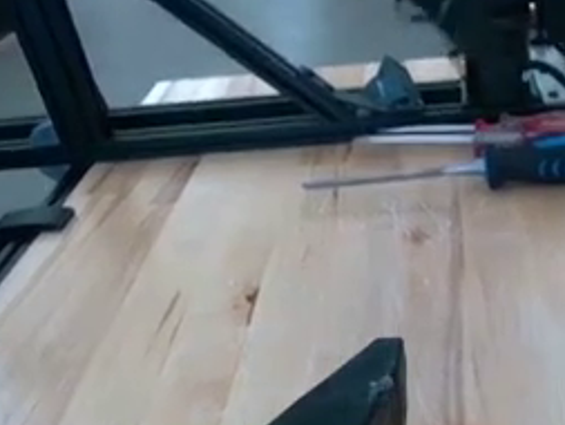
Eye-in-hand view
For my depth test, please say which of pixel (458, 130) and pixel (14, 410) is the farther object.
Pixel (458, 130)
Could you estimate how far pixel (211, 251) is from the camera?
Roughly 52.6 cm
Compare pixel (501, 121) with pixel (74, 97): which one is closer to the camera?
Pixel (501, 121)
Give the 3D distance separating pixel (501, 121) and pixel (74, 97).
Roughly 36.0 cm
